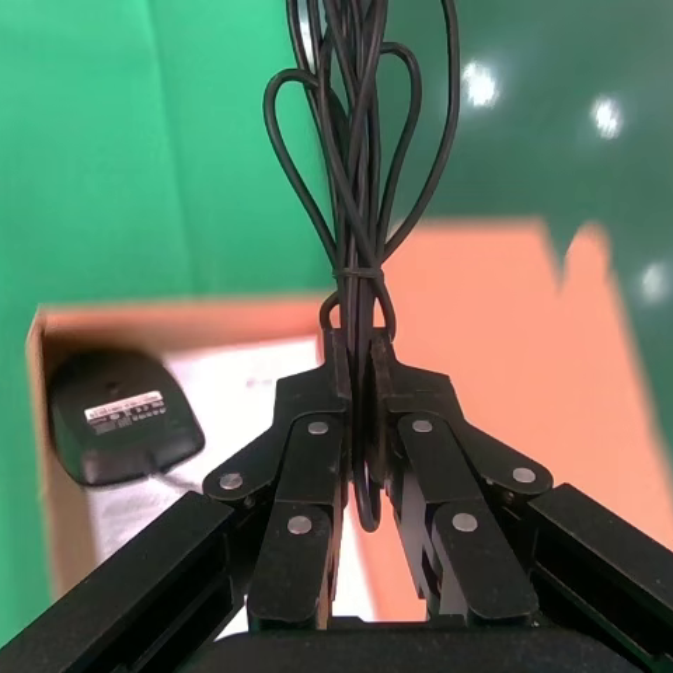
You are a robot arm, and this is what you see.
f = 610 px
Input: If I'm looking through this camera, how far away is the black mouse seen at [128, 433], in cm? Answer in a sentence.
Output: From where the picture was taken, the black mouse seen at [128, 433] is about 27.2 cm away.
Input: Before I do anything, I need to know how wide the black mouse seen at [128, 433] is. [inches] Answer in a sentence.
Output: To grasp the black mouse seen at [128, 433], the gripper must open about 2.4 in.
